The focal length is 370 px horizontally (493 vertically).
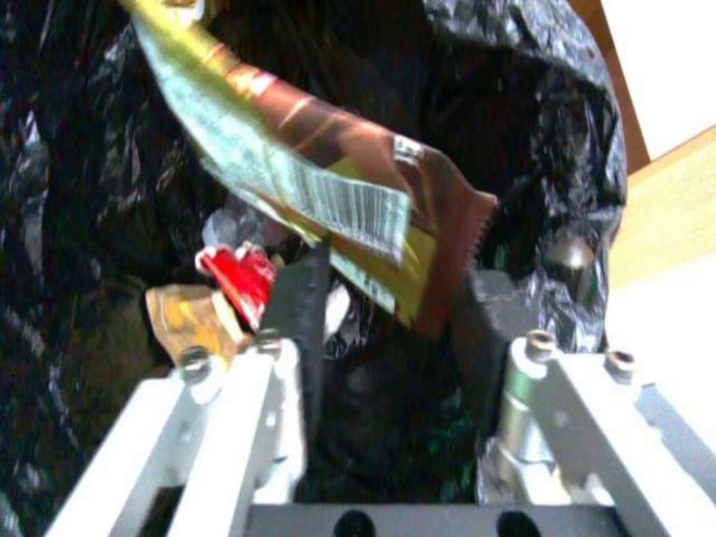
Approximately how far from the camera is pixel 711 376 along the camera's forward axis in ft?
1.996

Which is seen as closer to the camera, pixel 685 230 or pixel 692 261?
pixel 685 230

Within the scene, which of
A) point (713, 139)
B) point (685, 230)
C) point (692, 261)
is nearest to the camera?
point (713, 139)

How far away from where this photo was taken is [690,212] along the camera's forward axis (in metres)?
0.511

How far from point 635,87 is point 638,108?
2.2 cm

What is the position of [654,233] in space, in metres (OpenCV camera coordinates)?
(0.455, -0.041, 0.552)

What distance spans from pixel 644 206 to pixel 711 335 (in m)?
0.281

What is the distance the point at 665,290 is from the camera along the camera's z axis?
0.673 meters

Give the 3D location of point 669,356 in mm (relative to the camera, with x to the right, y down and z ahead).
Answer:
(568, 120, 656)

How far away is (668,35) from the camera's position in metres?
0.435

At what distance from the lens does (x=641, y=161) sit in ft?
1.458

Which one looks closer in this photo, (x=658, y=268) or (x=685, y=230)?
(x=685, y=230)

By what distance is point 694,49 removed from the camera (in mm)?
412

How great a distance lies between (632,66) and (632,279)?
35.2cm

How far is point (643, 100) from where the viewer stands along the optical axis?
0.450m

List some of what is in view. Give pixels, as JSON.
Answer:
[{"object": "yellow-brown wrapper", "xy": [335, 185]}, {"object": "red wrapper", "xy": [238, 273]}, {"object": "tan scrap", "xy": [183, 318]}]

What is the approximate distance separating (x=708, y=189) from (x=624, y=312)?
0.303 meters

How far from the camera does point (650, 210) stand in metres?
0.504
